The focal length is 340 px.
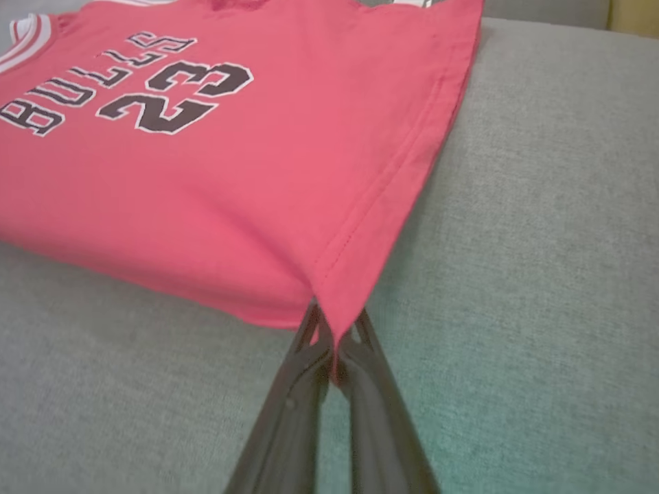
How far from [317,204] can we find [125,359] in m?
0.118

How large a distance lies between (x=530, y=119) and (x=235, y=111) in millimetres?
175

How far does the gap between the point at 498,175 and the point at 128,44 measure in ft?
1.011

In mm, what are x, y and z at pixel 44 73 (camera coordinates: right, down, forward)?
(-228, -139, 272)

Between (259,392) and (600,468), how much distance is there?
0.443ft

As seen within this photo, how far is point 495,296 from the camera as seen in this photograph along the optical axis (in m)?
0.147

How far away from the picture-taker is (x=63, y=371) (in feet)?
0.525

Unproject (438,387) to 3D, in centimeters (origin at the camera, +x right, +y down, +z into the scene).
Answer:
(4.5, 5.7, 13.3)

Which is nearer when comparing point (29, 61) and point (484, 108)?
point (484, 108)

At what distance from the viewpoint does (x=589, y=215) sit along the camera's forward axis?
16.3 centimetres

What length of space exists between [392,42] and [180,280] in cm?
21.7

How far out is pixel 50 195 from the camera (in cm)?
17.9

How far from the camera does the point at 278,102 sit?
0.215 m

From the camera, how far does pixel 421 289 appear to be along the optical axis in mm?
153

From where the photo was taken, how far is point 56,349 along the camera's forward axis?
16.6 centimetres

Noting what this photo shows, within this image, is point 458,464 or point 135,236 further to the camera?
point 135,236

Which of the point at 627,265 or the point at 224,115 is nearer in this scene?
the point at 627,265

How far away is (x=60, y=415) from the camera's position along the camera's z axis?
152 millimetres

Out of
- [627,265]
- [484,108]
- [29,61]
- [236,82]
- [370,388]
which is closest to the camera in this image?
[370,388]

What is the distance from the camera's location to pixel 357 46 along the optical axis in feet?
0.812

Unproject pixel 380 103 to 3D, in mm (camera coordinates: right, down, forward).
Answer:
(30, -84, 204)

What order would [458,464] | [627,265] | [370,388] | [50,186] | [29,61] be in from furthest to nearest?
[29,61] > [50,186] > [627,265] > [458,464] > [370,388]

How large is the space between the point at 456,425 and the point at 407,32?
0.845 feet
